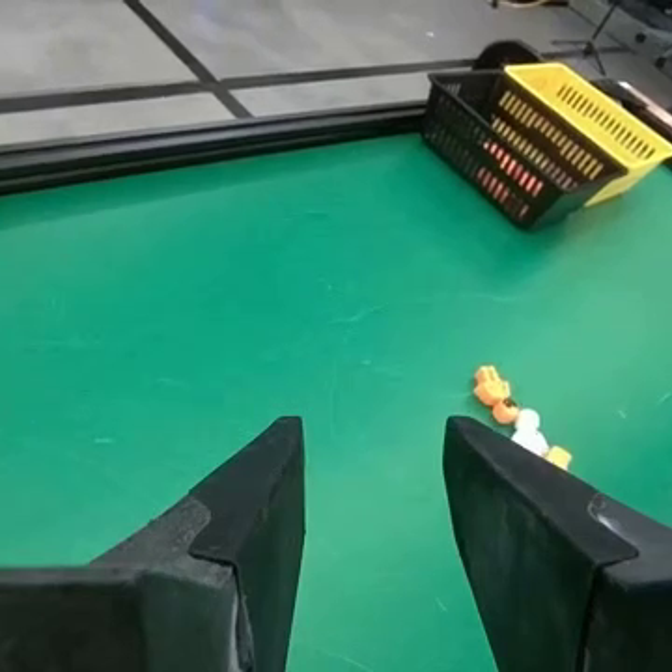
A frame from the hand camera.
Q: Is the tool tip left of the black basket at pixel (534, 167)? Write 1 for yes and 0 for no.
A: 1
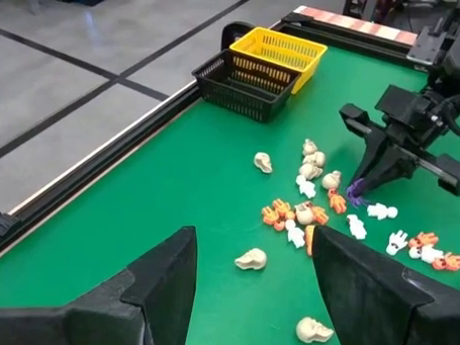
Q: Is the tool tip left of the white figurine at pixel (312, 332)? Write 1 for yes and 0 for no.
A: 1
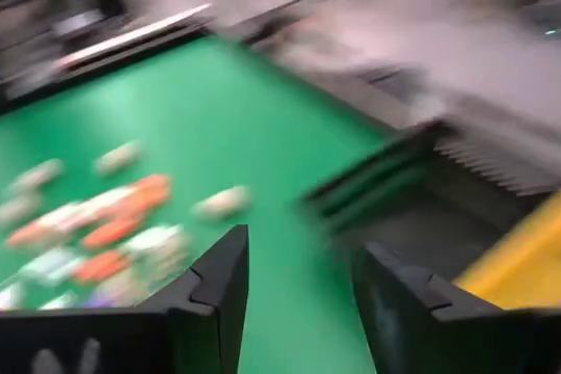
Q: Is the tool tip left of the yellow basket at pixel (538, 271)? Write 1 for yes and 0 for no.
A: 1
